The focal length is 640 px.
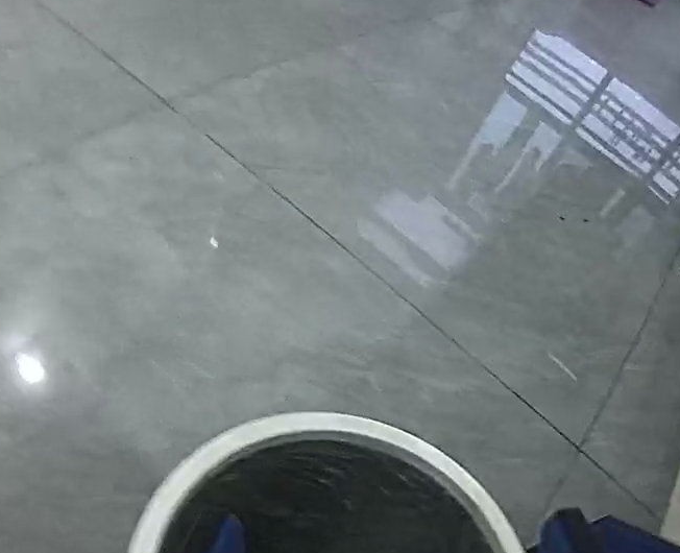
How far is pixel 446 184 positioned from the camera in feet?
3.521

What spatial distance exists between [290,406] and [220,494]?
0.324m

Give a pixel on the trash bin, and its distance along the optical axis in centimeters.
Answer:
(505,543), 37.8 centimeters

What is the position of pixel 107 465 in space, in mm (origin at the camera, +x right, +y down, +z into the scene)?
(-236, 183, 594)

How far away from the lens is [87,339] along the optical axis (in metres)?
0.677

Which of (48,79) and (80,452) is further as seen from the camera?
(48,79)

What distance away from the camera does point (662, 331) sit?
102.8 cm

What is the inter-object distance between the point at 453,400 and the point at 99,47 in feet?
2.758

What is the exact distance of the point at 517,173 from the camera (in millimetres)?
1175

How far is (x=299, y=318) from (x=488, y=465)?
0.966ft

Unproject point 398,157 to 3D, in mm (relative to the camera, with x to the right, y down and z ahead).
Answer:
(98, -205, 1079)

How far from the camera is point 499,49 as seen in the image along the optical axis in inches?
60.68

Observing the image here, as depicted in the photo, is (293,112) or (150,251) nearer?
(150,251)

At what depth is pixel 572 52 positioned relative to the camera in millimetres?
1736

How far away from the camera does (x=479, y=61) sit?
145.1 cm

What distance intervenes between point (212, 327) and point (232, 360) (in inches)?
1.99

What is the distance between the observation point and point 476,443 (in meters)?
0.753

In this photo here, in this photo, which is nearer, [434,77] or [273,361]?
[273,361]
